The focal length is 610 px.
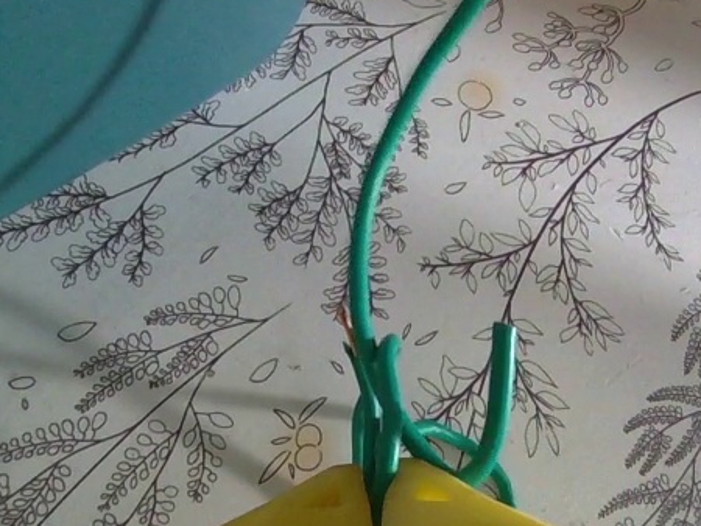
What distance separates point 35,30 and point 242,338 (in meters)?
0.065

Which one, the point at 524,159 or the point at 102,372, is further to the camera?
the point at 524,159

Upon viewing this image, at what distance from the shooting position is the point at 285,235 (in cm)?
13.1

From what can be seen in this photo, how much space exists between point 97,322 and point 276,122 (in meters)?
0.059

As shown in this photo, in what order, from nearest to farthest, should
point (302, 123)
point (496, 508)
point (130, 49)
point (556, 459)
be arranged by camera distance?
point (496, 508)
point (130, 49)
point (556, 459)
point (302, 123)

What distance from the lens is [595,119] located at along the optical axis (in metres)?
0.156

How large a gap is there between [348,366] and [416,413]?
0.055 feet

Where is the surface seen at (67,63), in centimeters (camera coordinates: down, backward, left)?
(-3.0, -9.2, 4.2)

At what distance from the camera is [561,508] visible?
11.8 centimetres

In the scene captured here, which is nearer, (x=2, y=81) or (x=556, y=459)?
(x=2, y=81)

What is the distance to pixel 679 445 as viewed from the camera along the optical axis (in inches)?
4.96

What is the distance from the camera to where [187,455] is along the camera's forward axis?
112 mm

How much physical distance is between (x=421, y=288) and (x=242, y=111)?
0.190 ft

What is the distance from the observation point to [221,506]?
0.360 feet

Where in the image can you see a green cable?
(362,263)

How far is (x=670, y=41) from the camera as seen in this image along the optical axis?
6.70 inches

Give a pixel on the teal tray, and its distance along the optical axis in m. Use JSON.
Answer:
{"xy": [50, 44], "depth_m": 0.085}

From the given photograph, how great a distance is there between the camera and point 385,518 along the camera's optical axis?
7.3 cm

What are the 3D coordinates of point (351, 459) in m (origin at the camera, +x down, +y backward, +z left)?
(0.038, -0.116, 0.000)
